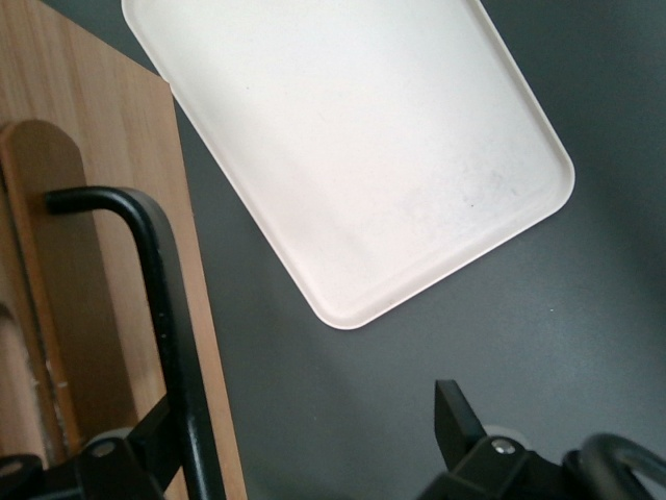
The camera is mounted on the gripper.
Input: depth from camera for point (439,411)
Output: From the lens, point (439,411) is about 12.6 cm away.
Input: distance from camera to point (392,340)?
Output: The distance between the camera and point (392,340) comes out to 39.7 cm.
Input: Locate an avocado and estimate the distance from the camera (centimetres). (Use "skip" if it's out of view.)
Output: skip
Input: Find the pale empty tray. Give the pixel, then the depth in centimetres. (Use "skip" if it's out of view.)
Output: (354,156), 37.1 cm
